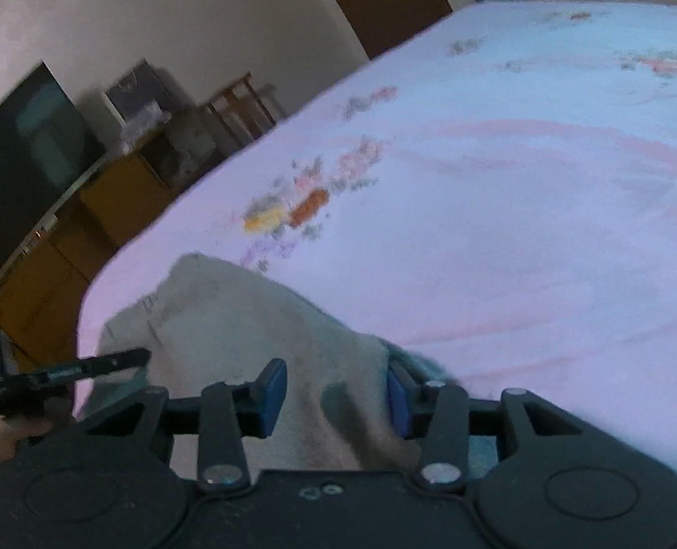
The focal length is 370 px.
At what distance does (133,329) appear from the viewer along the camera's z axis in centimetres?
35.1

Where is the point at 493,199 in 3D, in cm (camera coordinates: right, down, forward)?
(11.8, -5.7, 26.2)

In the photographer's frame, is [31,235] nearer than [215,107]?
Yes

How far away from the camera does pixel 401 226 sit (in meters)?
0.30

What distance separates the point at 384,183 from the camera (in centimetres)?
36.8

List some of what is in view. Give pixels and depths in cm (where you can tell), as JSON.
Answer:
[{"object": "dark screen", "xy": [10, 178]}, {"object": "wooden cabinet", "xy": [69, 252], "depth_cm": 128.5}, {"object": "pants", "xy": [224, 312], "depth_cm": 28.0}]

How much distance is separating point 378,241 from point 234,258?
19.3 centimetres

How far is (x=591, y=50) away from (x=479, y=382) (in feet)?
1.70

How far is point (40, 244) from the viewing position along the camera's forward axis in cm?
118.6

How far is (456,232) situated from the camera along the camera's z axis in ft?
0.85

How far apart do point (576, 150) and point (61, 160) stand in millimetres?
1878

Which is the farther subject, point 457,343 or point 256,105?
point 256,105

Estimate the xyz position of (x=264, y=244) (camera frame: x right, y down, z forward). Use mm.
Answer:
(-82, -34, 406)

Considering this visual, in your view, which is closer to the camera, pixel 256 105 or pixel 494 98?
pixel 494 98

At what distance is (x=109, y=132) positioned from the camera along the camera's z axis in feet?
5.32

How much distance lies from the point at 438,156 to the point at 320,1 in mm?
2325

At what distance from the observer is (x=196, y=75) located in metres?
1.78

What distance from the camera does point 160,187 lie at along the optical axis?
4.632 ft
